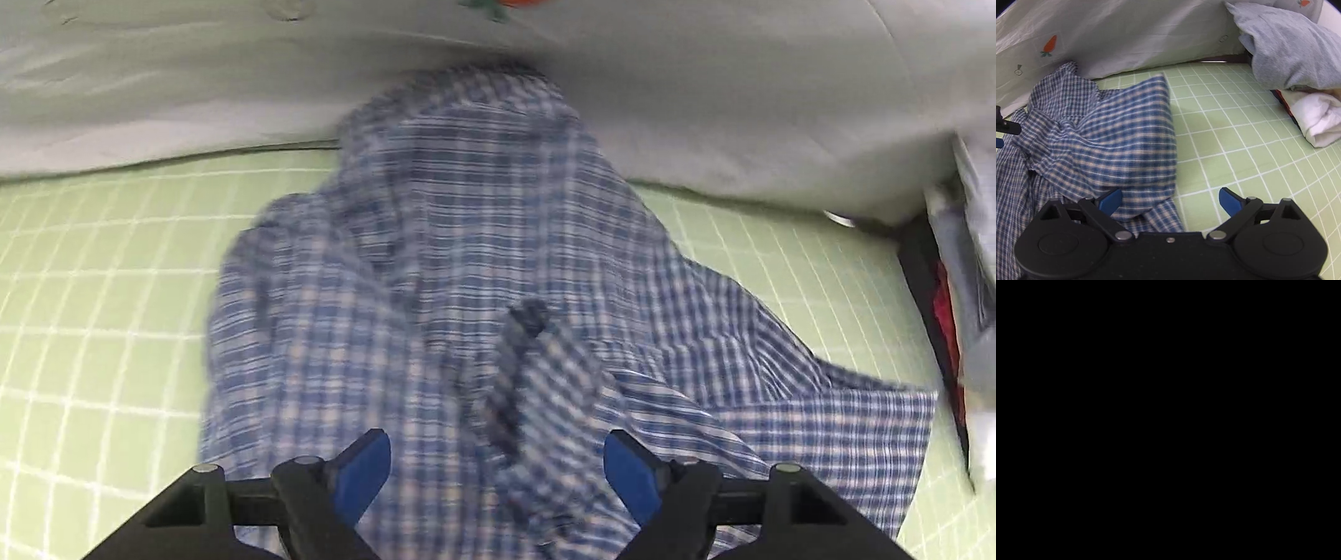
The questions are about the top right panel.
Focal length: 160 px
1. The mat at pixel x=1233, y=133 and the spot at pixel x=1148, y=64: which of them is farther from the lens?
The spot at pixel x=1148, y=64
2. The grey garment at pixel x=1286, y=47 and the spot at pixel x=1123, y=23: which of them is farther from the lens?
The spot at pixel x=1123, y=23
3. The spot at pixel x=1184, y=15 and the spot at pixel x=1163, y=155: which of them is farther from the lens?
The spot at pixel x=1184, y=15
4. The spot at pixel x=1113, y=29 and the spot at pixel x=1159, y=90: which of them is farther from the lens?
The spot at pixel x=1113, y=29
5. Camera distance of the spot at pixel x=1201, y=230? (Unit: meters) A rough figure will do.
0.16 meters
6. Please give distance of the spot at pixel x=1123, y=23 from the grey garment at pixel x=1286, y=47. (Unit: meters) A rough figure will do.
0.31 meters
